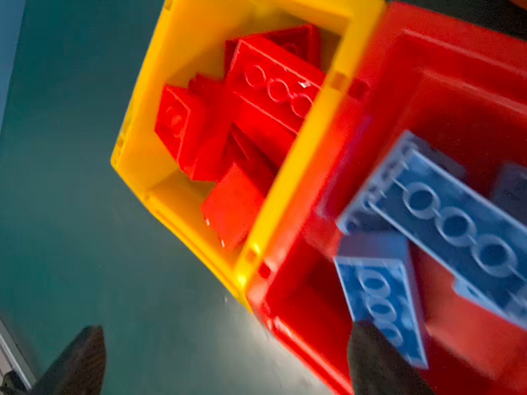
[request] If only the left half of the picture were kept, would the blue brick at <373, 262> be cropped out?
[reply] yes
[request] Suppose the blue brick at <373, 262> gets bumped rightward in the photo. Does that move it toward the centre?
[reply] no
